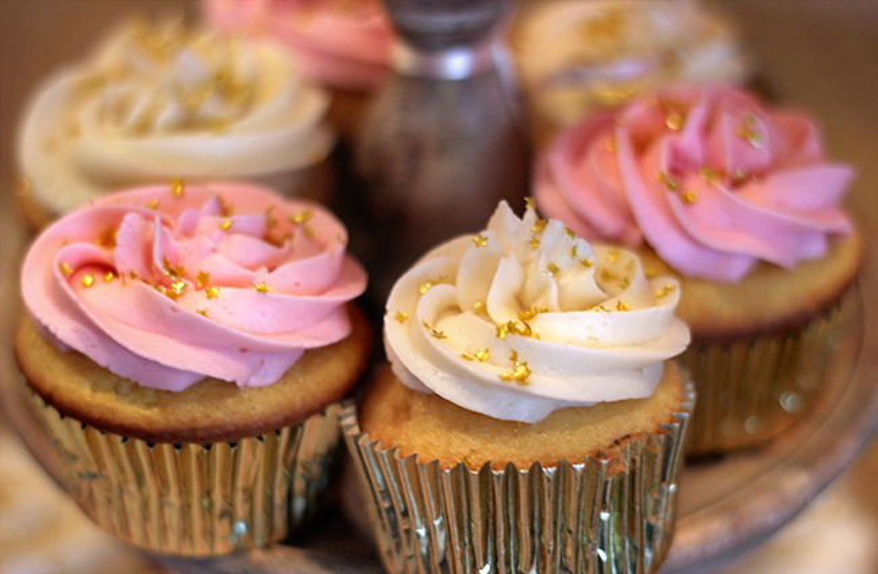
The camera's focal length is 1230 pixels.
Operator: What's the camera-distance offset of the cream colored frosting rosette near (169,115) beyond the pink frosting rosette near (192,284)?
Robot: Relative to the pink frosting rosette near (192,284), the cream colored frosting rosette near (169,115) is further back by 59 millimetres.
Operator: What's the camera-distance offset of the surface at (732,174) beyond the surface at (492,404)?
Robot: Relative to the surface at (492,404), the surface at (732,174) is further back by 44 millimetres.
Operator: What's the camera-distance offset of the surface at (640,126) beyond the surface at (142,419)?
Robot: Relative to the surface at (142,419), the surface at (640,126) is further back by 44 millimetres.
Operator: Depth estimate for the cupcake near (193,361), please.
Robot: The depth of the cupcake near (193,361) is 221 millimetres.
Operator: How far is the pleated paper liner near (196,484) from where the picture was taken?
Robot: Looking through the camera, the pleated paper liner near (196,484) is about 235 millimetres away.
